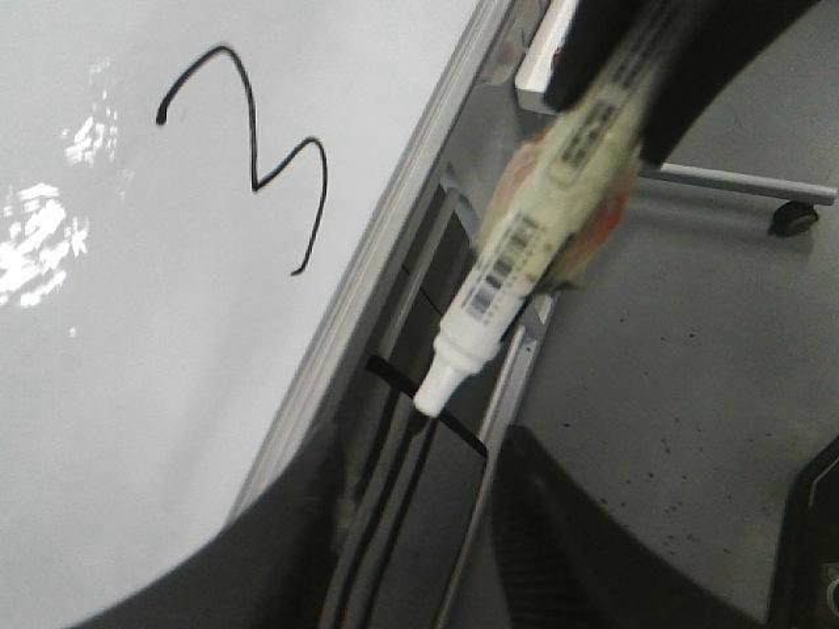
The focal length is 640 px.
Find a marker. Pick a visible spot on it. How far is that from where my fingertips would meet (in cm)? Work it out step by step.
Where the fingertips would meet: pixel (418, 471), depth ≈ 11.6 cm
Marker: pixel (560, 193), depth ≈ 12.7 cm
Ahead = object depth - fingertip depth = 12.7 - 11.6 = 1.1 cm
Right of the fingertips ≈ 2.8 cm
Down from the fingertips ≈ -5.2 cm
Straight-line distance = √(ahead² + right² + down²) = √(1.1² + 2.8² + (-5.2)²) = 6.0 cm
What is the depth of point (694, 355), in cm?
107.7
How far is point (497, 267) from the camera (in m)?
0.133
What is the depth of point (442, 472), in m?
0.093
